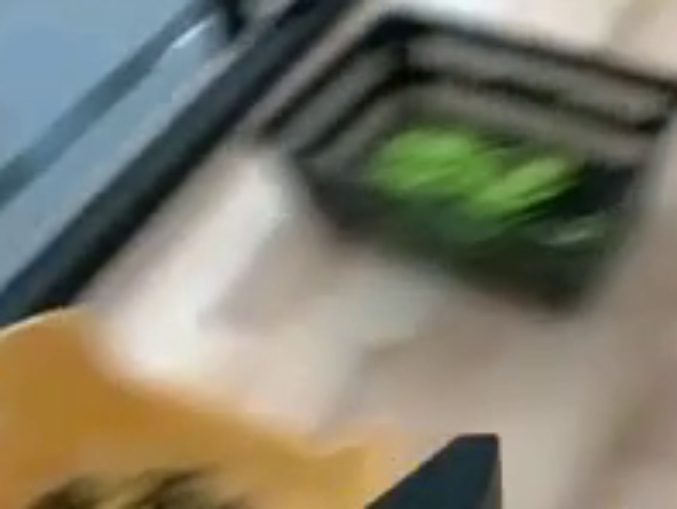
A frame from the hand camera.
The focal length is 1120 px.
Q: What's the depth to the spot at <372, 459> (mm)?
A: ~341 millimetres
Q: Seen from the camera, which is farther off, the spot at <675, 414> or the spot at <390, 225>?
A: The spot at <390, 225>
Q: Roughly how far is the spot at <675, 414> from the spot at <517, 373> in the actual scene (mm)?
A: ~62 millimetres
